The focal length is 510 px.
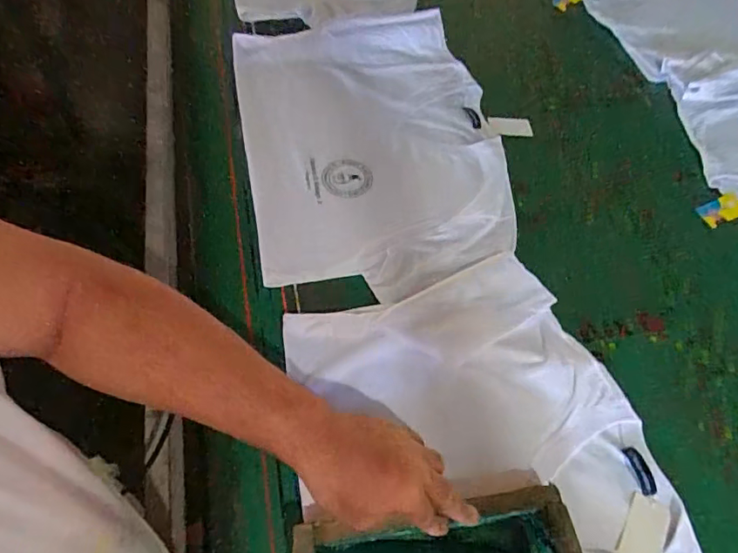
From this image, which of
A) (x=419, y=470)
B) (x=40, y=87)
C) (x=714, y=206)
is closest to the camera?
(x=419, y=470)

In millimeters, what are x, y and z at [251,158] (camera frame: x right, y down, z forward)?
(-175, -177, 760)

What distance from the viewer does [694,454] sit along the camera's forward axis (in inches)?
22.54

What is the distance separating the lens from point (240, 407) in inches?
15.88

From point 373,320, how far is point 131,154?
1.25 meters

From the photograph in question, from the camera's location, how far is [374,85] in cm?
87.6

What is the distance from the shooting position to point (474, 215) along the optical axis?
0.72 meters

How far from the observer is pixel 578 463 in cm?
55.6

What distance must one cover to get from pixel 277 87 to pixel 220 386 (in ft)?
2.06

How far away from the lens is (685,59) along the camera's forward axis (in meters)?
0.92

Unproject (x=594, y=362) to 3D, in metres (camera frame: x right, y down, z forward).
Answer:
(0.266, 0.102, 0.606)

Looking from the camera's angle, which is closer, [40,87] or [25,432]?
[25,432]

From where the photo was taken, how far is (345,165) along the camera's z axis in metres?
0.76

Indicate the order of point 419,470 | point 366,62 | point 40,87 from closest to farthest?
point 419,470, point 366,62, point 40,87

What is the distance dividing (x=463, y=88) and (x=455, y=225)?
29.6 centimetres

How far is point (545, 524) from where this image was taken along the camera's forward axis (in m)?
0.50

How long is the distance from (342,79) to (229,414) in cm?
65.4

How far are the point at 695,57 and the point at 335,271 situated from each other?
0.77 m

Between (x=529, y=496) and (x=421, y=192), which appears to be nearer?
(x=529, y=496)

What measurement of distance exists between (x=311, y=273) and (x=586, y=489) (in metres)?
0.40

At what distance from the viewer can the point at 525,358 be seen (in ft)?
1.98

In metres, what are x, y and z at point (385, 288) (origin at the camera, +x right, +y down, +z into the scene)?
(0.021, 0.016, 0.654)

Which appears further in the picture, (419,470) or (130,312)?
(419,470)
